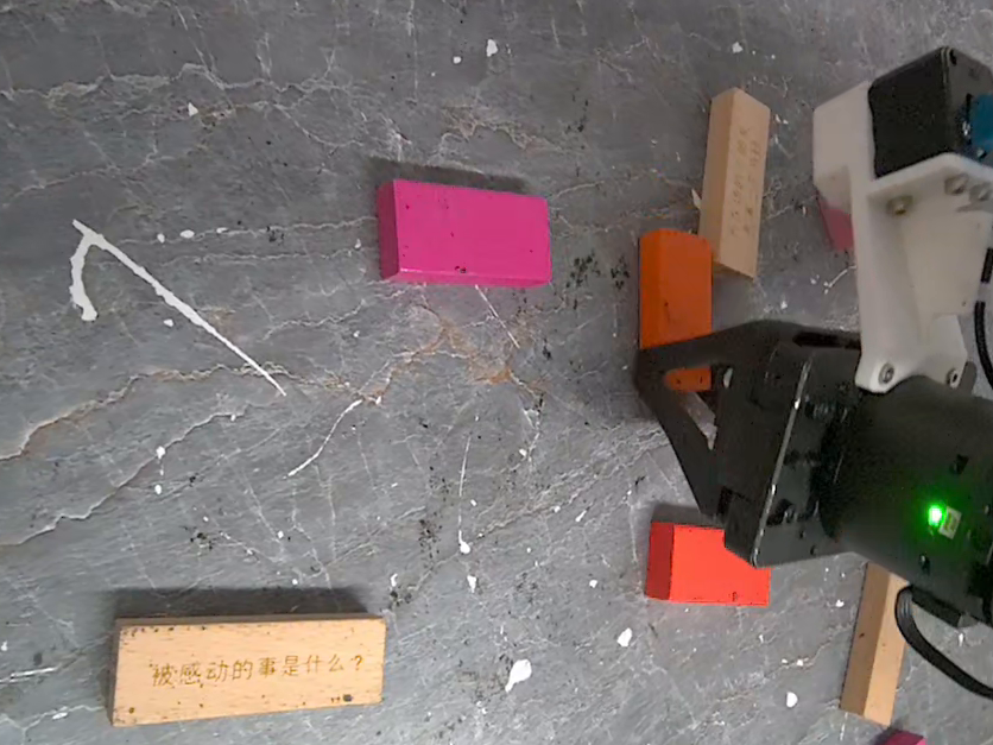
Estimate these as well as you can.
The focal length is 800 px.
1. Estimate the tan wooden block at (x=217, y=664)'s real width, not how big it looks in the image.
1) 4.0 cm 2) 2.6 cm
2
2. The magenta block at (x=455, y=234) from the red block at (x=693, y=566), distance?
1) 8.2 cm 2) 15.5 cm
2
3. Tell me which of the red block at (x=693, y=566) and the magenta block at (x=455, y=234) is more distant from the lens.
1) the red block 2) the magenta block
1
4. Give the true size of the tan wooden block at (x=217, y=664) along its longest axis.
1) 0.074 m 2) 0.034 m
1
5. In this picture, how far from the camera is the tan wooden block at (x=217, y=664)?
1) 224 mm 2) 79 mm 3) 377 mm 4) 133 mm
1
